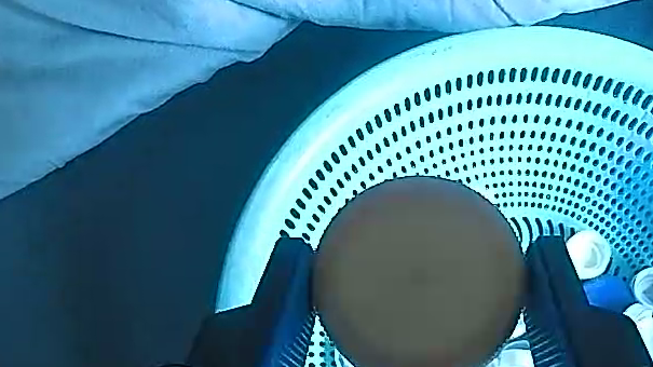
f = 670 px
Q1. Any idea how wide the brown lid is? Use cm.
A1. approximately 3 cm

Q2. What's the distance from my viewpoint to the brown lid? Use cm.
A2. approximately 11 cm

Q3. How far apart, point to point, are the basket at (574, 127) and the brown lid at (419, 264)? Use cm.
A3. approximately 36 cm

Q4. How far is the basket at (574, 127) from where the picture was taken? Use cm.
A4. approximately 44 cm

